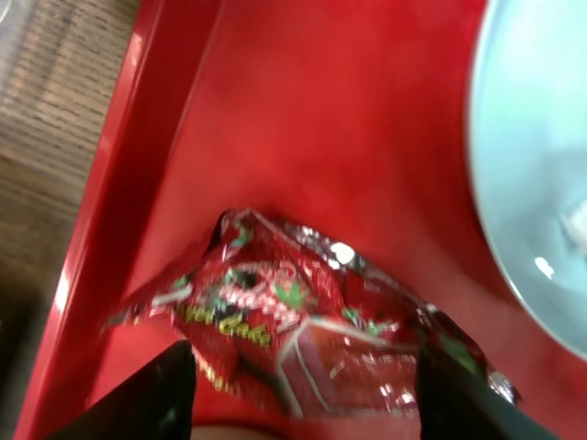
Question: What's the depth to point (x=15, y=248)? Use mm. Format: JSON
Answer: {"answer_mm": 127}

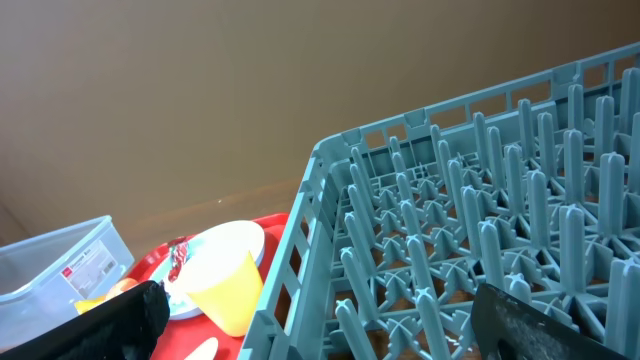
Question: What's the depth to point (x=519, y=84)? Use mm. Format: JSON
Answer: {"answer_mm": 408}

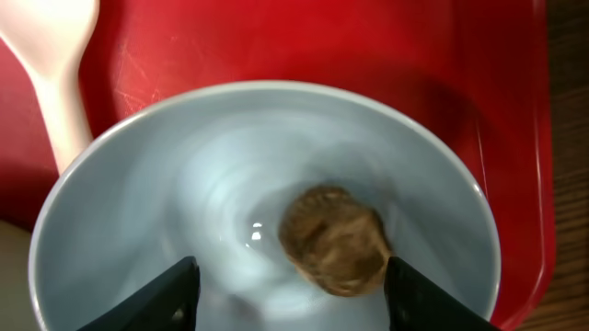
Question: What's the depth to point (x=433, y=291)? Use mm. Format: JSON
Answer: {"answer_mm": 69}

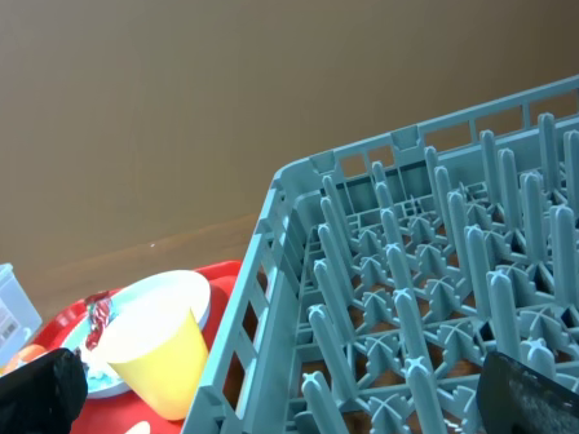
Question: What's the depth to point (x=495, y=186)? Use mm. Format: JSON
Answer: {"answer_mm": 428}

